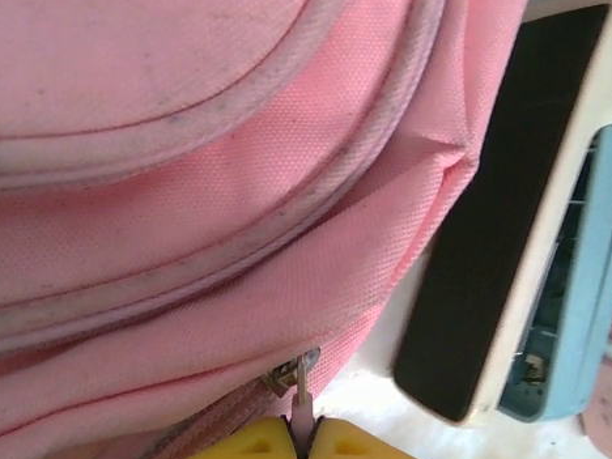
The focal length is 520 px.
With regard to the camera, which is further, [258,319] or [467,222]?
[467,222]

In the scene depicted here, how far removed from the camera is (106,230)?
3.37 inches

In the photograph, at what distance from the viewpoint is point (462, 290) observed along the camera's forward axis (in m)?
0.170

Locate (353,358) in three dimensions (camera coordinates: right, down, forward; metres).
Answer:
(0.017, 0.046, 0.181)

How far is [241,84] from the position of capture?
86 millimetres

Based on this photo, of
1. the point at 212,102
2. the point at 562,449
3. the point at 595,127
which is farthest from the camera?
the point at 562,449

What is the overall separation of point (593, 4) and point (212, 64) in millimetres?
132

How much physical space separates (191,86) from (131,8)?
0.57 inches

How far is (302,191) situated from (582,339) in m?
0.139

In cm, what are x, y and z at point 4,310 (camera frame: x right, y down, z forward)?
(-5.0, 1.3, 8.3)

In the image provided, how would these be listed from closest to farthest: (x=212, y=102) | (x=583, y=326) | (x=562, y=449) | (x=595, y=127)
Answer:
(x=212, y=102)
(x=595, y=127)
(x=583, y=326)
(x=562, y=449)

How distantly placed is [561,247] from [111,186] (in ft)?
0.487

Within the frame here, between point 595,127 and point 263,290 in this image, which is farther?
point 595,127

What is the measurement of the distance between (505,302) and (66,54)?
0.133 metres

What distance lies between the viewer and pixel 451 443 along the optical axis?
0.205 m

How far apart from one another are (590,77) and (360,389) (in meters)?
0.124

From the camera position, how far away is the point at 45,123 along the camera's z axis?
0.249 feet

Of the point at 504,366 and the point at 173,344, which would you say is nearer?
the point at 173,344

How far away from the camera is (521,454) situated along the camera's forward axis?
0.222 m

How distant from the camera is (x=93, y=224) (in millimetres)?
85

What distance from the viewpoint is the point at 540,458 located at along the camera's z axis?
22.8cm

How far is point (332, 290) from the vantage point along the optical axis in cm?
9.2

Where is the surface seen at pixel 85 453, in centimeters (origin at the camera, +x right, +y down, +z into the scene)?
(-4.1, 4.1, 9.2)
